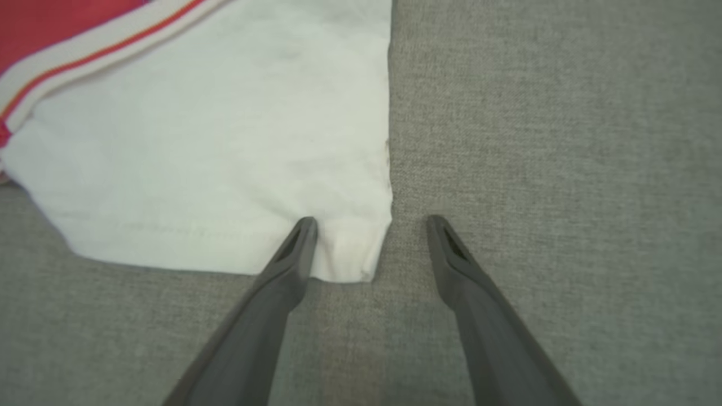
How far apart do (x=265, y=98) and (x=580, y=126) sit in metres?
0.115

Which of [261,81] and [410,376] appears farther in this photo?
[261,81]

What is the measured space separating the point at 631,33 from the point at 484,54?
0.063 meters

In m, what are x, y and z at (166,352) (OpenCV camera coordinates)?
(-0.066, 0.051, 0.092)

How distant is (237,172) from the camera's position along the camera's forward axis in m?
0.099

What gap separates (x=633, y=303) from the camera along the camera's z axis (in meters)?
0.082

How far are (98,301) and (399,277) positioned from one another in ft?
0.356

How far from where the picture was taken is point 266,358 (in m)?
0.067

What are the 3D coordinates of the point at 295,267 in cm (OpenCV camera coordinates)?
(-1.9, 1.9, 8.2)

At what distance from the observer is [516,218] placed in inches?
3.57

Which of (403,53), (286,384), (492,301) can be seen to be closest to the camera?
(492,301)

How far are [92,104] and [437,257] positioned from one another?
0.468 ft

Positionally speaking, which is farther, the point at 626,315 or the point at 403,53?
the point at 403,53

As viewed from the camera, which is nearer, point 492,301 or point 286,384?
point 492,301

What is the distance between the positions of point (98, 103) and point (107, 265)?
6.3 cm

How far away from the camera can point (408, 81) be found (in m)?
0.105

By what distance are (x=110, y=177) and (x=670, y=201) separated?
0.659 feet

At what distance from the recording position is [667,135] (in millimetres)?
93

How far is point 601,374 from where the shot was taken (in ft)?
0.260

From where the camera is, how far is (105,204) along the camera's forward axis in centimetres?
10.1

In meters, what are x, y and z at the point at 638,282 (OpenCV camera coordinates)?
(0.088, 0.025, 0.083)

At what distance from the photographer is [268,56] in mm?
106

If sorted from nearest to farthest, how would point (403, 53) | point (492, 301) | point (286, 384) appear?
point (492, 301) < point (286, 384) < point (403, 53)
